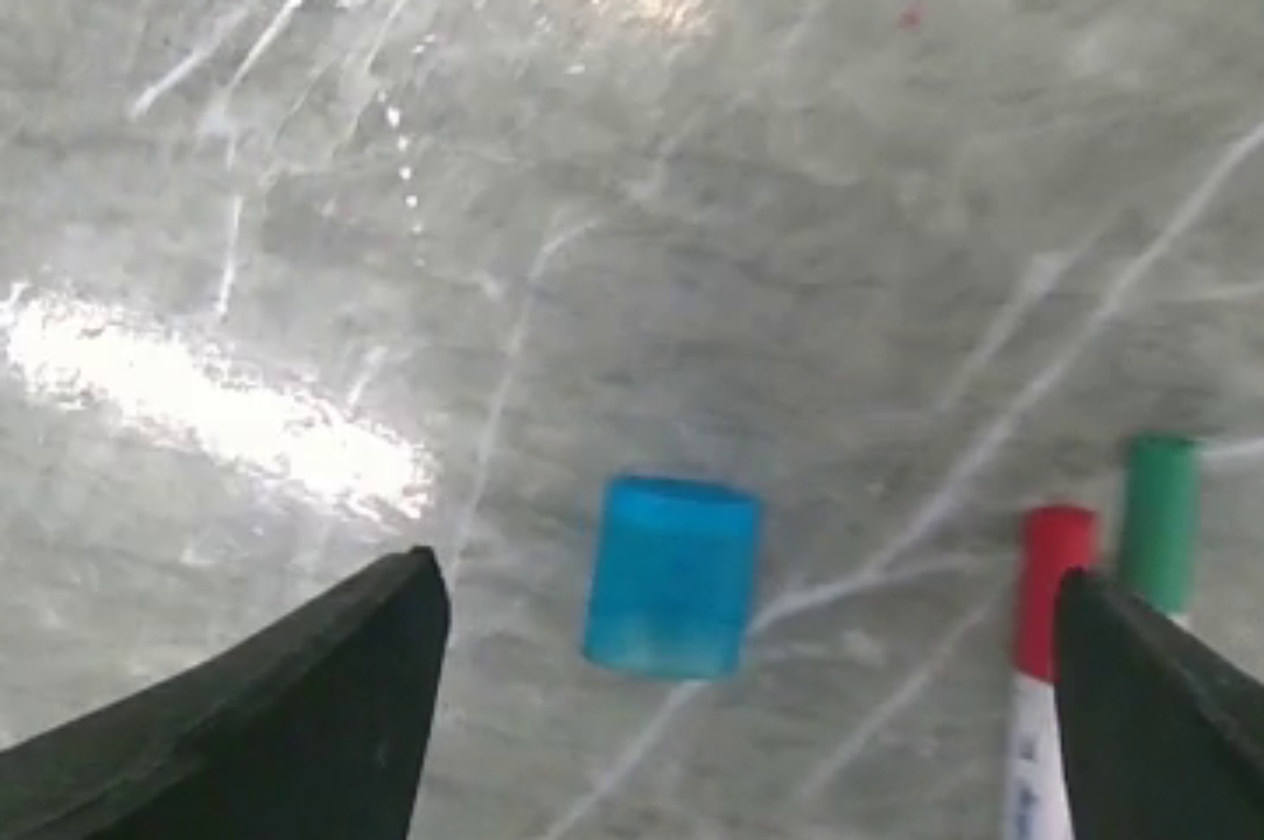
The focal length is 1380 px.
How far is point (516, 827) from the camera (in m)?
0.247
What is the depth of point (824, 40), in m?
0.224
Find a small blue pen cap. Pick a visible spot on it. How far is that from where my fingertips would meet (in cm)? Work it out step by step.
Where the fingertips would meet: pixel (749, 596), depth ≈ 14.9 cm
Small blue pen cap: pixel (670, 575), depth ≈ 22.8 cm
Ahead = object depth − fingertip depth = 22.8 − 14.9 = 7.9 cm
Right of the fingertips ≈ -1.6 cm
Down from the fingertips ≈ 0.6 cm
Total distance = √(ahead² + right² + down²) = √(7.9² + (-1.6)² + 0.6²) = 8.1 cm
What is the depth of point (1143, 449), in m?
0.242
